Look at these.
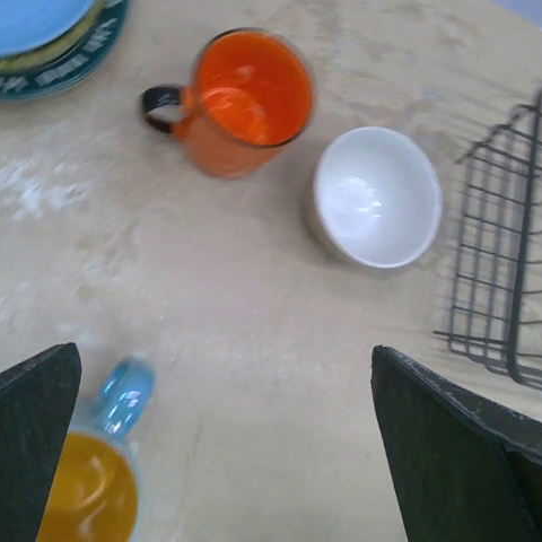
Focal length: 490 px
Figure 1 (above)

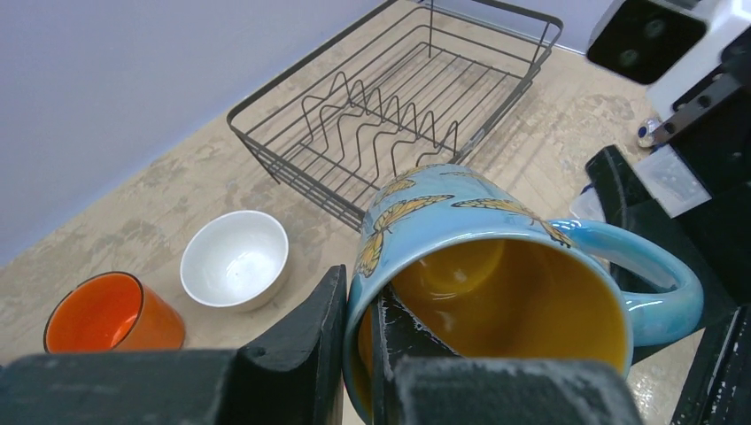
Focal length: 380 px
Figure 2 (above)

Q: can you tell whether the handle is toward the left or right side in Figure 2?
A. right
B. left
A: A
